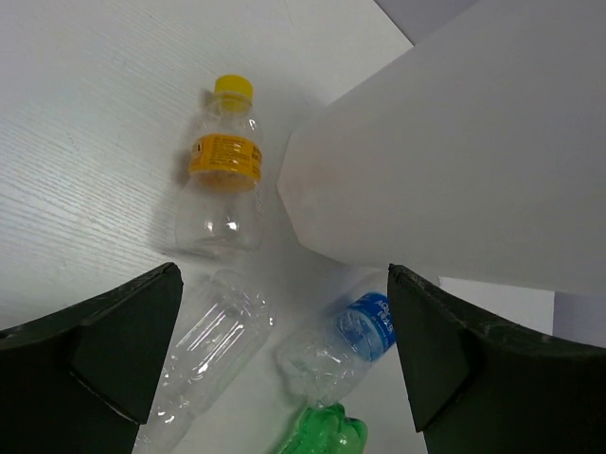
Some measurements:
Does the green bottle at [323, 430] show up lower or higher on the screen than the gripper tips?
lower
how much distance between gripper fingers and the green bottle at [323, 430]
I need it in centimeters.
23.5
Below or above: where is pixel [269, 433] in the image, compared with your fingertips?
below
